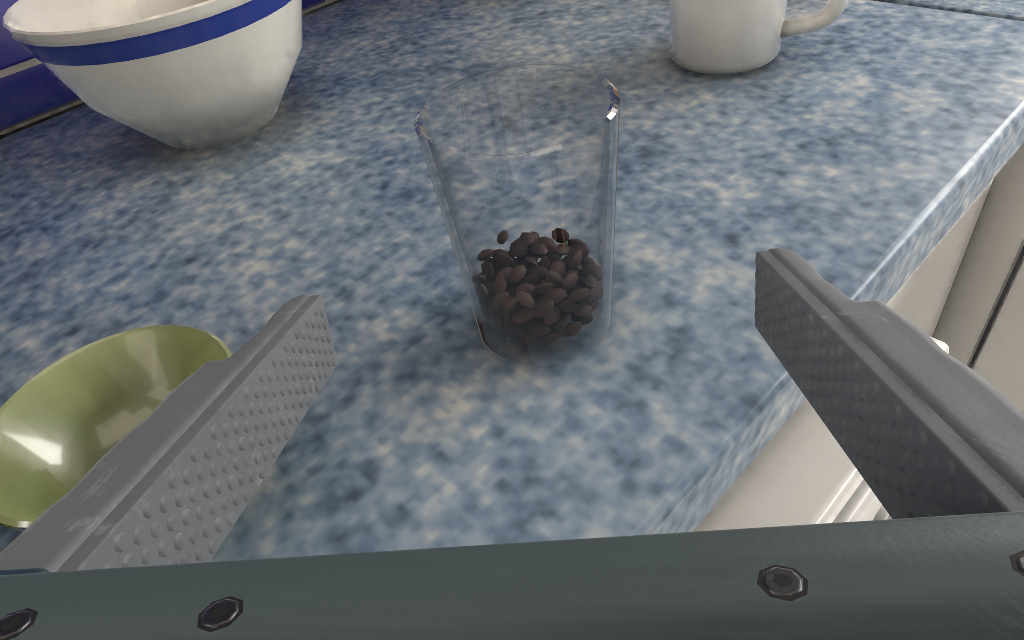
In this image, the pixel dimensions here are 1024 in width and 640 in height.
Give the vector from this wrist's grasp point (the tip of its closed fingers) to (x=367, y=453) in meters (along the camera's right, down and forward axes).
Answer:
(-0.063, 0.054, 0.054)

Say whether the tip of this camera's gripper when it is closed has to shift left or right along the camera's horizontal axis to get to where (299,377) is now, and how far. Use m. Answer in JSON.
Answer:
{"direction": "left", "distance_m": 0.065}

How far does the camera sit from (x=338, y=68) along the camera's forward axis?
1.844 ft

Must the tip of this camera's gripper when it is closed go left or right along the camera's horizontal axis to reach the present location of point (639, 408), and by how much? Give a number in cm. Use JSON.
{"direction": "right", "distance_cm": 4.1}

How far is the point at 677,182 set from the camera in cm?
37.2

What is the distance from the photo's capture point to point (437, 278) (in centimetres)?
33.7

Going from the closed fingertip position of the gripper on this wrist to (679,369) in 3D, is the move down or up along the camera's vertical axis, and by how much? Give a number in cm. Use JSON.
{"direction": "down", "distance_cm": 2.3}

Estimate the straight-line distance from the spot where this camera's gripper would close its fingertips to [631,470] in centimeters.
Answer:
7.4

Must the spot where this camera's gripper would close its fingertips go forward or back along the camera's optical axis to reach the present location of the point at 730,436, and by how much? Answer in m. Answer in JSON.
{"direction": "forward", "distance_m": 0.040}

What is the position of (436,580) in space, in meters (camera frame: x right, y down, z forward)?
(-0.008, 0.028, 0.074)

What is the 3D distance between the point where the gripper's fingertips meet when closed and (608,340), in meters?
0.089

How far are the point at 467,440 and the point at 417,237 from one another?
0.142m

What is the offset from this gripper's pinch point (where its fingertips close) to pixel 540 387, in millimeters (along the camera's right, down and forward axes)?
(4, 30, 68)

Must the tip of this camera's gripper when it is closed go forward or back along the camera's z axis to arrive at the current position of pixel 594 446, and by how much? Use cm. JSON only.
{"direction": "forward", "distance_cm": 4.3}

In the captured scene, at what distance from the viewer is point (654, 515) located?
0.229 metres

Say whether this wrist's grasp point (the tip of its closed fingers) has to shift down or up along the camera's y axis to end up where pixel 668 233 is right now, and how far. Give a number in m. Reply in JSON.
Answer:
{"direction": "up", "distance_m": 0.040}

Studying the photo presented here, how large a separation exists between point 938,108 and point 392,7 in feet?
1.587

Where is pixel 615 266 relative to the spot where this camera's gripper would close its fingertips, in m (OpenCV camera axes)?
(0.042, -0.022, 0.118)

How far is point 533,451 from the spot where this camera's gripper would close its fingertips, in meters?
0.068

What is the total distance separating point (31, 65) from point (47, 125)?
47 mm
